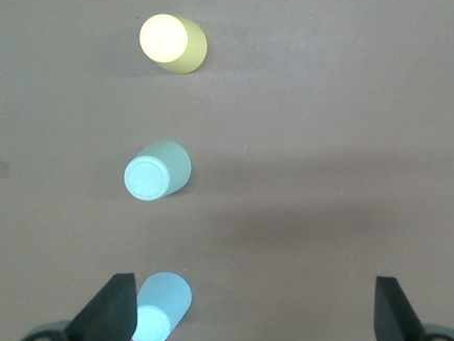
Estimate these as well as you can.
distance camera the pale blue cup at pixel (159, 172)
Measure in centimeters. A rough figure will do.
49 cm.

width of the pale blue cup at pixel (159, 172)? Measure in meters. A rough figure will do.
0.07 m.

